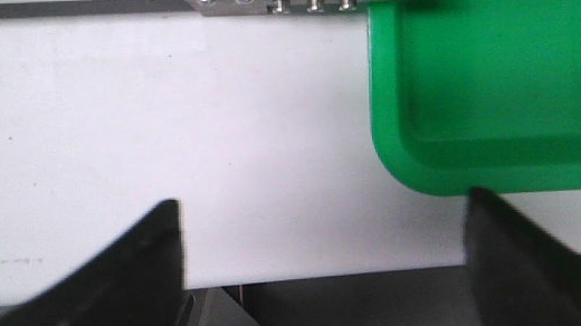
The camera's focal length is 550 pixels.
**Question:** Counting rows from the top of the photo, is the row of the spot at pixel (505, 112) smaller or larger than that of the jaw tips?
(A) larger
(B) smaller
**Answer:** B

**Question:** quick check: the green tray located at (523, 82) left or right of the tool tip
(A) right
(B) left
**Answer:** A

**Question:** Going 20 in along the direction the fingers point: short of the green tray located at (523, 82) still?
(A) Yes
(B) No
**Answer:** B

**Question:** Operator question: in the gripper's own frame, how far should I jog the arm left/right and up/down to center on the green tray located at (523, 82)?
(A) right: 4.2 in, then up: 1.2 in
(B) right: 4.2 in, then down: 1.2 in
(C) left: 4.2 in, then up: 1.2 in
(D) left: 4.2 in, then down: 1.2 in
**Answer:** B

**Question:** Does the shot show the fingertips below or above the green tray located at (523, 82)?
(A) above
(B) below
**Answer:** B

